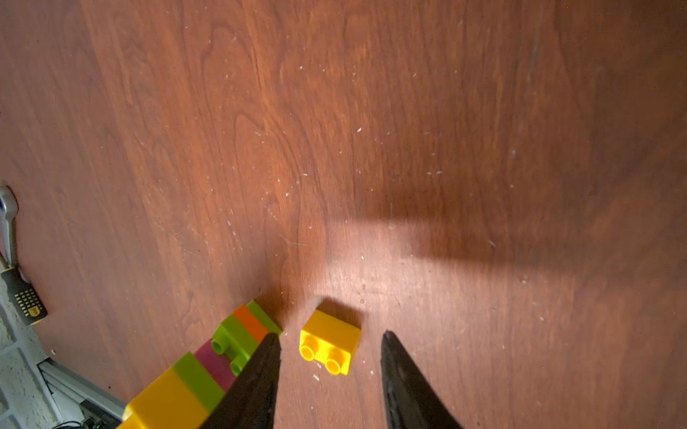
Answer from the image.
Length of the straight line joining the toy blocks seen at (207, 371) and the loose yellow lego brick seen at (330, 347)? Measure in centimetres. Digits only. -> 7.0
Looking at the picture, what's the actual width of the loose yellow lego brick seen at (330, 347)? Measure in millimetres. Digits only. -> 32
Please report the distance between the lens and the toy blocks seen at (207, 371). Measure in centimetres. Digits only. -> 13.5
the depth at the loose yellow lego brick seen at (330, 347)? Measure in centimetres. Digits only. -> 13.4
